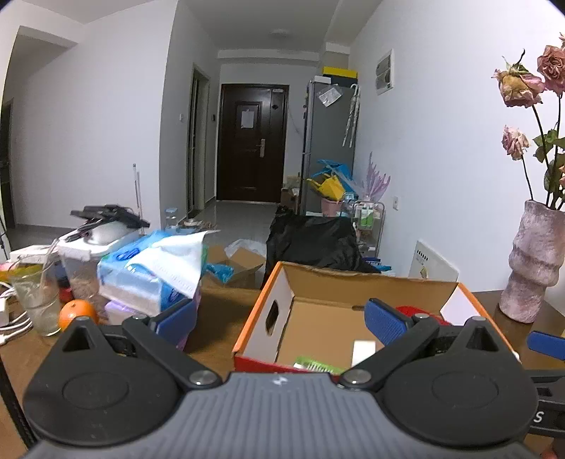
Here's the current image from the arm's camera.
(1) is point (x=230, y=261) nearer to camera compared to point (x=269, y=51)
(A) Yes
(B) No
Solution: (A)
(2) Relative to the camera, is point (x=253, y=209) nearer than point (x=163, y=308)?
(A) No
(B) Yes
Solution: (A)
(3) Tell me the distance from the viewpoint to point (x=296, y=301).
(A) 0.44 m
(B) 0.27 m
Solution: (A)
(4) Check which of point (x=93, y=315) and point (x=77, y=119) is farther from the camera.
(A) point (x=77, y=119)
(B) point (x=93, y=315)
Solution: (A)
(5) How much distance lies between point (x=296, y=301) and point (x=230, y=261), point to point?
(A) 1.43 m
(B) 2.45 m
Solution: (A)
